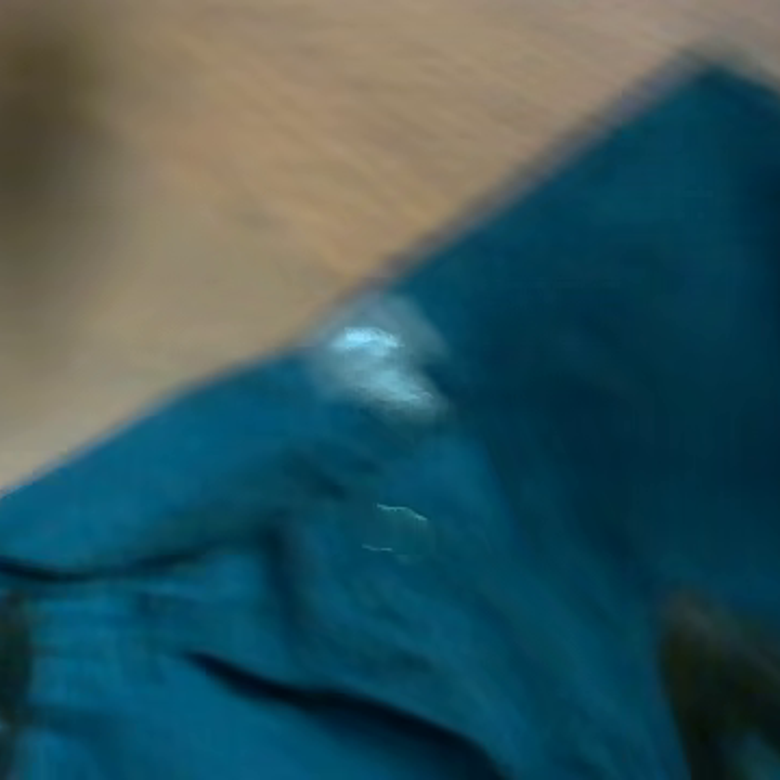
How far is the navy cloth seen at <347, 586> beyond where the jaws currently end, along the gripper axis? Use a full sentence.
The navy cloth seen at <347, 586> lies ahead of the gripper tips, along the gripper axis, by 13.2 cm.
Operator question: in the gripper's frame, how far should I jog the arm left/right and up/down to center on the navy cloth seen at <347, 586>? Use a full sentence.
In gripper coordinates, pointing the fingers straight at the navy cloth seen at <347, 586> calls for a shift of 0.3 cm to the right and 10.2 cm down.
